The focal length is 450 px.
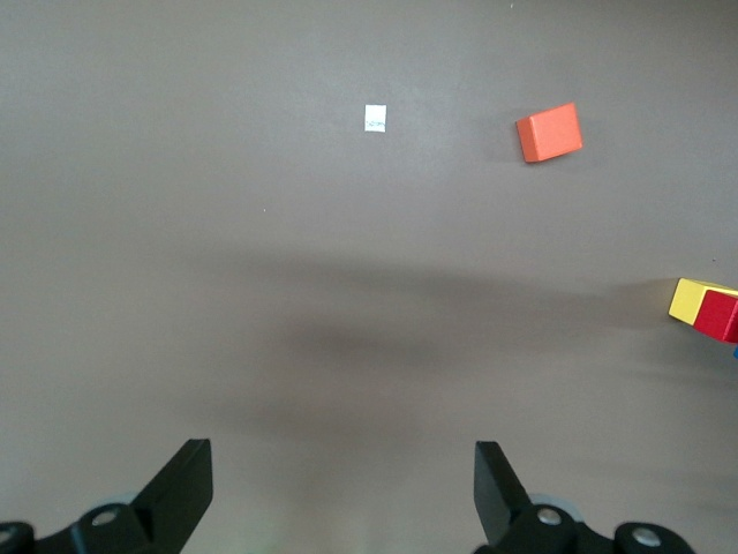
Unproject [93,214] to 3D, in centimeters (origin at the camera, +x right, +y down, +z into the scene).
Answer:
(-34.5, -8.4, 55.0)

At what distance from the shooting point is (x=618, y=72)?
0.498 metres

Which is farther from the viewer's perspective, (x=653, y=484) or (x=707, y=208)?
(x=653, y=484)

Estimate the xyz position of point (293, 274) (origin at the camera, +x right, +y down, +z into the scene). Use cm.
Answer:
(-10.0, -1.0, 56.4)

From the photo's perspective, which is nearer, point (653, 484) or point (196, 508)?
point (196, 508)

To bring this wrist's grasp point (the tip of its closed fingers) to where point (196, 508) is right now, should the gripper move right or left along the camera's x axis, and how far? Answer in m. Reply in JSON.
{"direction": "left", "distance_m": 0.044}

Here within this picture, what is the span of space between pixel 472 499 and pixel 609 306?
330mm

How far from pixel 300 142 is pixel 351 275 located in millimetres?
170

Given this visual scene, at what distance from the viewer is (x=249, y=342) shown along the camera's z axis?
0.587 metres

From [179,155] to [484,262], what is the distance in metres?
0.392

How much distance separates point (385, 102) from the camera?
511 mm

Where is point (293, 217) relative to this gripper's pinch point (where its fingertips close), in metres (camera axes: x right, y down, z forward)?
(-0.086, -0.141, 0.382)

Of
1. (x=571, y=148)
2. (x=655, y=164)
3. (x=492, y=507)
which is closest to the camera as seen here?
(x=492, y=507)

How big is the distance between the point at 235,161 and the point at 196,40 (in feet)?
0.446

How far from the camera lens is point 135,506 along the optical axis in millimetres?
114

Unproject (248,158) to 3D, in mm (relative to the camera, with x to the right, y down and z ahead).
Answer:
(-147, -146, 530)

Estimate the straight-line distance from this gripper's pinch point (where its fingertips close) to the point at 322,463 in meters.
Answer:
0.508

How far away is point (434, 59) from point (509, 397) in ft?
1.418

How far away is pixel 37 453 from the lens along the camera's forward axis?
0.637 metres

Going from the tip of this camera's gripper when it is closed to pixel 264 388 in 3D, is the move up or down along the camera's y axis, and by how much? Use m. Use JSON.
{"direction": "down", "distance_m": 0.081}

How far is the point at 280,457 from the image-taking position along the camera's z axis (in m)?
0.630

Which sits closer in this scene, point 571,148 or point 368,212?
point 571,148

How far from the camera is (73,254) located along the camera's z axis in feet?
1.847

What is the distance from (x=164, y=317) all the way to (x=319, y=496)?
335mm

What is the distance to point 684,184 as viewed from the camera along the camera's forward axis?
527 mm

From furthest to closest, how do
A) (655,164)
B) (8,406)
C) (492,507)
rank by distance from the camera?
(8,406), (655,164), (492,507)

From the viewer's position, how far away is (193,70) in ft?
1.664
